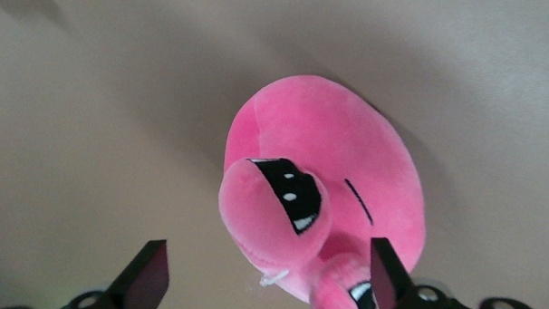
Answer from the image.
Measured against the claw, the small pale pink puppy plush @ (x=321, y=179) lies right.
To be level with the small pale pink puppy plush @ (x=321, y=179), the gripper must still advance 69 mm.
